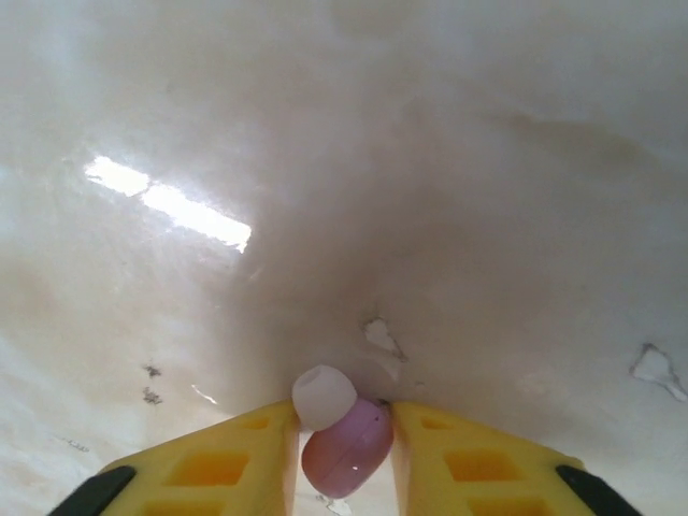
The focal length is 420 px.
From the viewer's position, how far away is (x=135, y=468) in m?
0.064

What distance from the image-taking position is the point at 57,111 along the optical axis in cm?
6.9

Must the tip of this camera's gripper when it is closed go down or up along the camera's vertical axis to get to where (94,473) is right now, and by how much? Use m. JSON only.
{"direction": "down", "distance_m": 0.021}

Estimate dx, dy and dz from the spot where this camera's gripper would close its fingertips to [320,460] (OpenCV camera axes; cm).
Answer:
(-0.5, 0.4, -0.9)

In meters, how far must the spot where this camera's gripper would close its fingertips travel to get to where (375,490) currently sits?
0.024

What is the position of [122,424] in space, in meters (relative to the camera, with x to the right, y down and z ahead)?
(-0.054, 0.039, 0.101)

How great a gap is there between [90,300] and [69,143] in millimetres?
32

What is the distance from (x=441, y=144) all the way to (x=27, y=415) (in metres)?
0.115

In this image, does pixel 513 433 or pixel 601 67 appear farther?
pixel 513 433

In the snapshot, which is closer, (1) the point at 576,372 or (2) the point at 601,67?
(2) the point at 601,67

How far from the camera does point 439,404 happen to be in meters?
0.088

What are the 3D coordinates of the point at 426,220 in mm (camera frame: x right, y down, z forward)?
(14, -7, 71)

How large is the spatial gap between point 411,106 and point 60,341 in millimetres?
87

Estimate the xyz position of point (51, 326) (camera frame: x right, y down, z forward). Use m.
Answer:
(-0.063, 0.014, 0.090)

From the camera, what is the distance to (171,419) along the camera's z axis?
99mm

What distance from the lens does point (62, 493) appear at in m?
0.117

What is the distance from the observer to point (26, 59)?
6.6cm

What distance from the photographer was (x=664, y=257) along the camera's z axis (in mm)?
70

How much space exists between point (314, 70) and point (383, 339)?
4.9 centimetres

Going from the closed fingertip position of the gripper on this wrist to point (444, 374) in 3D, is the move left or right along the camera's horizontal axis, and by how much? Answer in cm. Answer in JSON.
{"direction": "right", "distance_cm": 2.0}

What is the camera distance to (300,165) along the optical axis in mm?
69

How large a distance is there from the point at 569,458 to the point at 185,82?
8.4cm

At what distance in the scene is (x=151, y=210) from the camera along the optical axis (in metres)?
0.075
